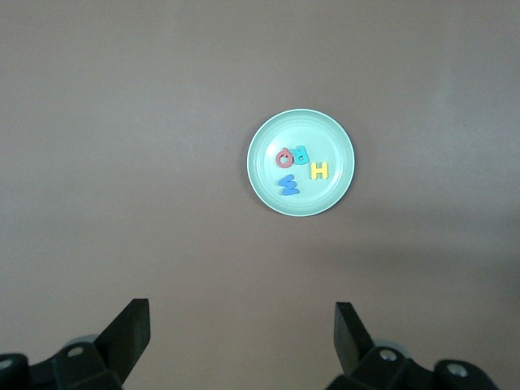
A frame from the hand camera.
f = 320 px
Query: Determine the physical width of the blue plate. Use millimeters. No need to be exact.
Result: 199 mm
